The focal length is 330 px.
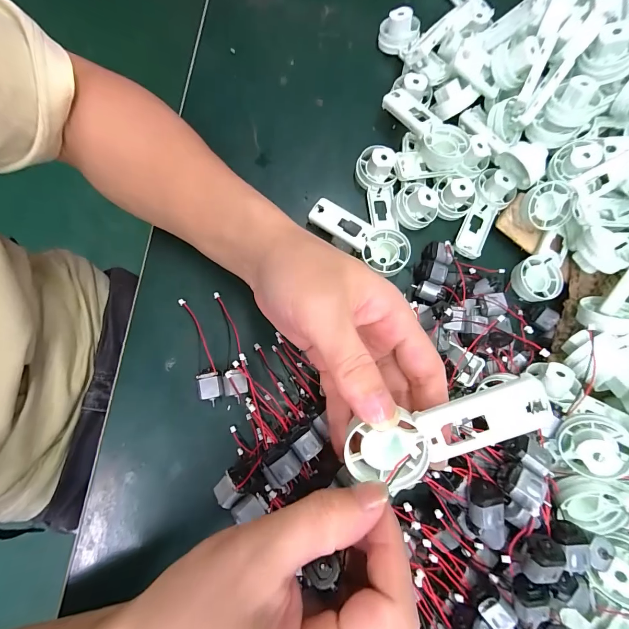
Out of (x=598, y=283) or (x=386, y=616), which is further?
(x=598, y=283)

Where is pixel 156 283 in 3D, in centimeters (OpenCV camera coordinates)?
(-13.0, -2.6, 27.1)

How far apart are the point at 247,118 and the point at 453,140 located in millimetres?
198

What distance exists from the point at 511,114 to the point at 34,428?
54.1cm

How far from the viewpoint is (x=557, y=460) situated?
23.7cm

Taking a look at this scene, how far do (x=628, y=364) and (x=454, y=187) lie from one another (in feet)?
0.616

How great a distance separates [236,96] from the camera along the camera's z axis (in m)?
0.322

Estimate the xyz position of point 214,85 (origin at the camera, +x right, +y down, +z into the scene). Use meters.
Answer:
(-0.096, -0.220, 0.318)

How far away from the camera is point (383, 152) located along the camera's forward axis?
0.291m

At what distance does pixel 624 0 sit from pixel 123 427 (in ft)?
1.806

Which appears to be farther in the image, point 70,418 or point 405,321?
point 70,418

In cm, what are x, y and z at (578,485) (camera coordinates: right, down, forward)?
(17.1, 11.0, 21.3)

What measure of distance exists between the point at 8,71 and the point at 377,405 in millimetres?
290

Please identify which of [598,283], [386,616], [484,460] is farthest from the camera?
[598,283]

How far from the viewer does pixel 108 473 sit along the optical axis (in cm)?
24.9

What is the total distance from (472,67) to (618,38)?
4.14 inches

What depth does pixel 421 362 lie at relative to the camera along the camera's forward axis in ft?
0.552

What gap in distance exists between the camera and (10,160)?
0.782 feet

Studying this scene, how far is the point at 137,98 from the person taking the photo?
240 millimetres

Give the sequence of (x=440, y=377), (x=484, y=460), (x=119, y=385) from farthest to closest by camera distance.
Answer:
(x=119, y=385), (x=484, y=460), (x=440, y=377)

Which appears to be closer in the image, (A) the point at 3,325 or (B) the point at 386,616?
(B) the point at 386,616

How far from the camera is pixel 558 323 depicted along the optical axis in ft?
0.946

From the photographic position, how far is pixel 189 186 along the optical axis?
0.707ft
